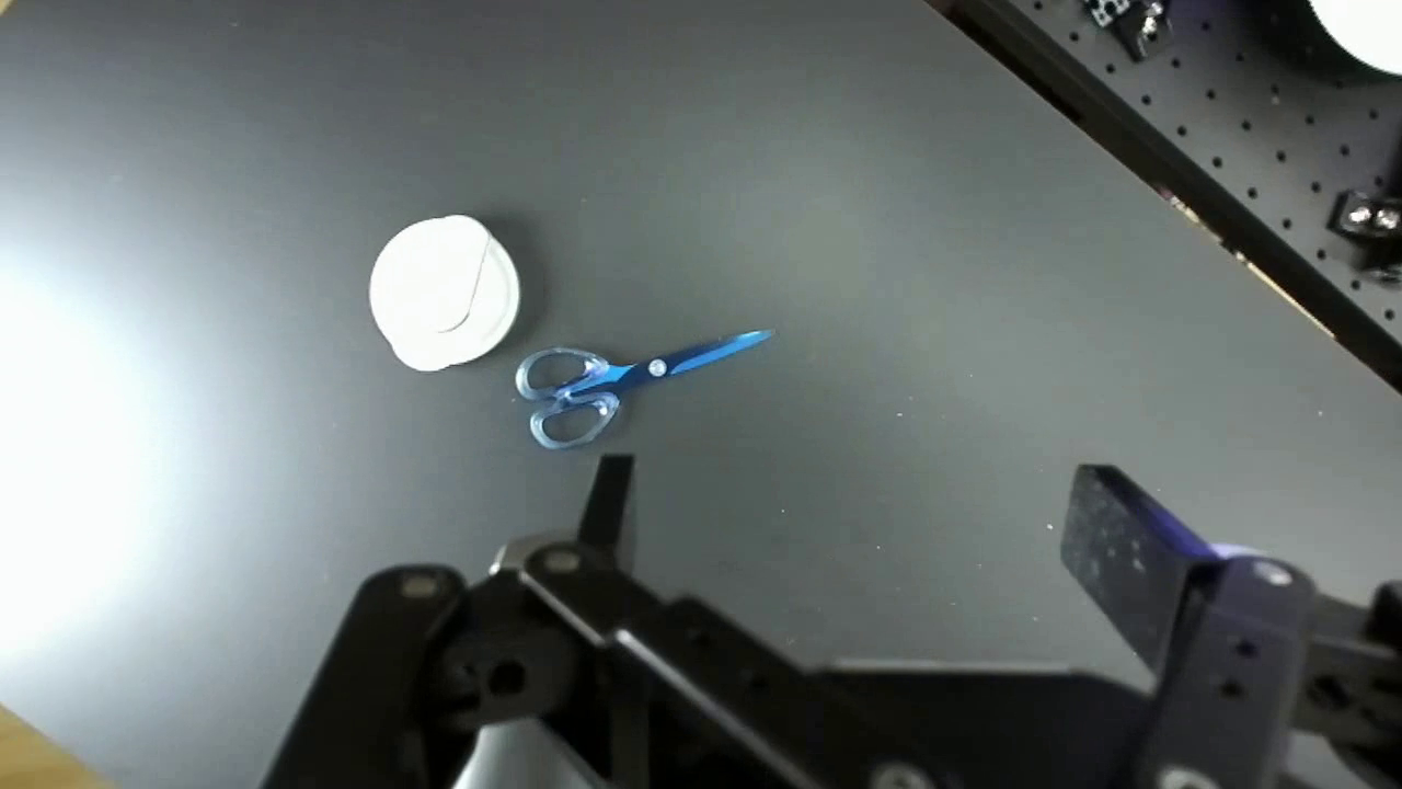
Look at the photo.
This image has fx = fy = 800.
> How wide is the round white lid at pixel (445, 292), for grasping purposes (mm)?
Approximately 89 mm.
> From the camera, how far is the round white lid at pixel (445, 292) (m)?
0.479 m or so.
